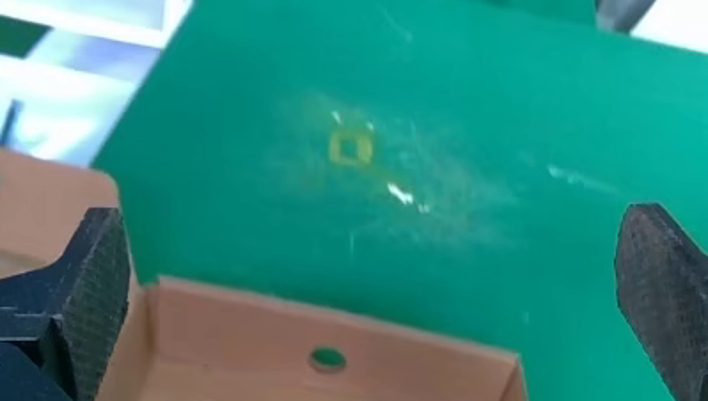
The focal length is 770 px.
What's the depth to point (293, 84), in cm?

60.5 cm

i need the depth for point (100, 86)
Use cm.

76.0 cm

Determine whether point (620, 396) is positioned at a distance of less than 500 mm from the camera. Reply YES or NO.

YES

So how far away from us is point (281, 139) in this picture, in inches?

21.6 in

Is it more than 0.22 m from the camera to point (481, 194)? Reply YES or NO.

YES

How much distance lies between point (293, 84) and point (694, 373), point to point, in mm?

500 mm

